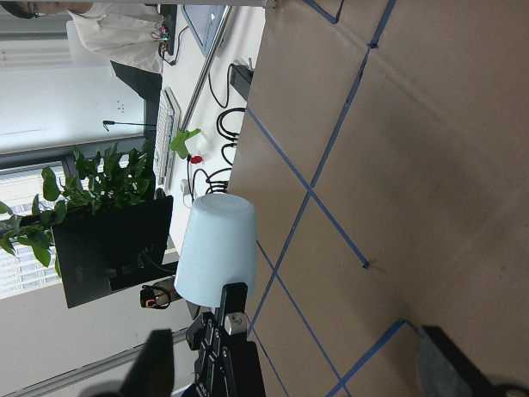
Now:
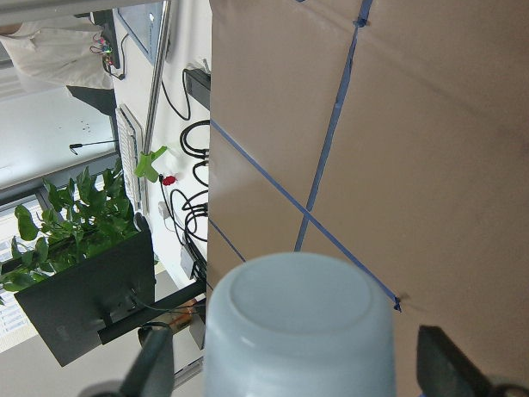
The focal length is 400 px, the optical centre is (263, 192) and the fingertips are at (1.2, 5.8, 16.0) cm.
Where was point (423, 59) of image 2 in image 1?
[410, 77]
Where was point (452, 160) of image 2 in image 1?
[418, 153]
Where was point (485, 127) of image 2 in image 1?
[442, 130]
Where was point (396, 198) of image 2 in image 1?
[377, 180]
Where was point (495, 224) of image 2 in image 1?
[441, 202]
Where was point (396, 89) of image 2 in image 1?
[389, 97]
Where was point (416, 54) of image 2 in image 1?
[406, 72]
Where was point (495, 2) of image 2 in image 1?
[459, 43]
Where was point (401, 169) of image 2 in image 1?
[384, 157]
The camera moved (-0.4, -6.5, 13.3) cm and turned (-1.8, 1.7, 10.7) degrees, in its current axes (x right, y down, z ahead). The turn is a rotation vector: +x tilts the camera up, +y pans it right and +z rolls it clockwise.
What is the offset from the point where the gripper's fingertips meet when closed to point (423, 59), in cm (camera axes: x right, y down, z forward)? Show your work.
Same point in image 1: (410, 77)
Lens distortion: small
With the camera's turn undone = (410, 77) rotated by (1.8, -1.7, -10.7) degrees = (373, 40)
Shift in x = 373 − 423 = -50 px
Pixels from centre = 373 − 263 = 110 px
Depth = (focal length × move right − pixels from centre × move ahead) / shift = (400 × (-0.4) − 110 × 13.3) / (-50) = (-160 − 1463) / (-50) = -1623 / (-50) = 32.5 cm
Right of the camera = (x − centre x) × depth / focal length = (423 − 263) × 32.5 / 400 = 13.0 cm
Down from the camera = (y − centre y) × depth / focal length = (59 − 192) × 32.5 / 400 = -10.8 cm
From the fingertips = (right, down, depth) − fingertips = (13.0, -10.8, 32.5) − (1.2, 5.8, 16.0) = (11.8, -16.6, 16.5) cm
Between the fingers? no
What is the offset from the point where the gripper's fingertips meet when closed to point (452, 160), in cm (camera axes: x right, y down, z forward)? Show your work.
Same point in image 1: (418, 153)
Lens distortion: small
With the camera's turn undone = (418, 153) rotated by (1.8, -1.7, -10.7) degrees = (394, 114)
Shift in x = 394 − 452 = -58 px
Pixels from centre = 394 − 263 = 131 px
Depth = (focal length × move right − pixels from centre × move ahead) / shift = (400 × (-0.4) − 131 × 13.3) / (-58) = (-160 − 1742.3) / (-58) = -1902.3 / (-58) = 32.8 cm
Right of the camera = (x − centre x) × depth / focal length = (452 − 263) × 32.8 / 400 = 15.5 cm
Down from the camera = (y − centre y) × depth / focal length = (160 − 192) × 32.8 / 400 = -2.6 cm
From the fingertips = (right, down, depth) − fingertips = (15.5, -2.6, 32.8) − (1.2, 5.8, 16.0) = (14.3, -8.4, 16.8) cm
Between the fingers? no
